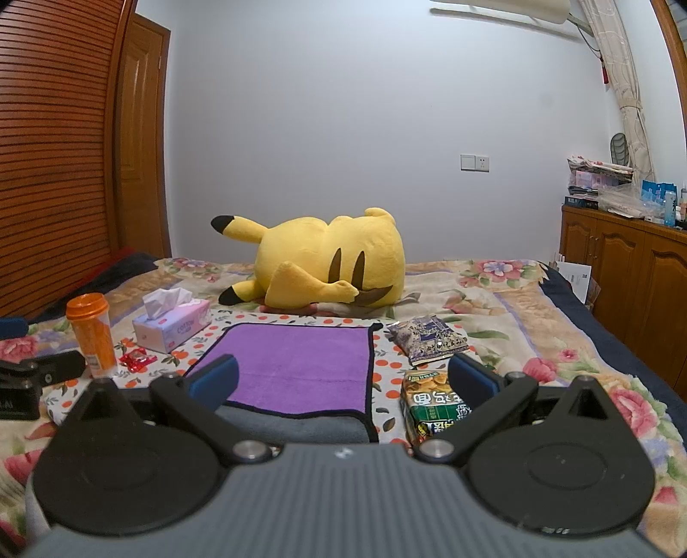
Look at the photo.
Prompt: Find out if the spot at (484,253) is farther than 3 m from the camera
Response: no

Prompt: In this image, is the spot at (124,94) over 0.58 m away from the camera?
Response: yes

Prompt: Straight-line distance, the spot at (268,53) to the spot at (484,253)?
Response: 1.82 m

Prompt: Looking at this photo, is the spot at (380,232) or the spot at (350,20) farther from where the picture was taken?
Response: the spot at (350,20)

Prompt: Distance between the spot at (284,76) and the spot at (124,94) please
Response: 1.02 m

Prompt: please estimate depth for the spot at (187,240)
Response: 1.99 m

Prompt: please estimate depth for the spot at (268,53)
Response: 1.56 m

